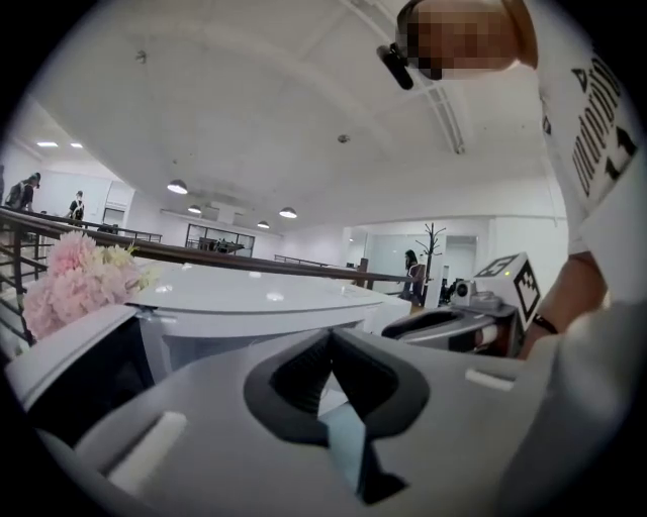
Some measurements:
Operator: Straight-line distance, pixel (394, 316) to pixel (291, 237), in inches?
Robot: Approximately 244.7 in
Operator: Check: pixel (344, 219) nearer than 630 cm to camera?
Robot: Yes
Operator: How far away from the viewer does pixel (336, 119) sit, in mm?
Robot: Approximately 2236 mm
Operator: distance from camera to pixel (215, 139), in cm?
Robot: Approximately 263.2 cm
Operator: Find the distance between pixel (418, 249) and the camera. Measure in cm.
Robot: Approximately 409.5 cm
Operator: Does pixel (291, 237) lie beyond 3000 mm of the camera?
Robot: Yes
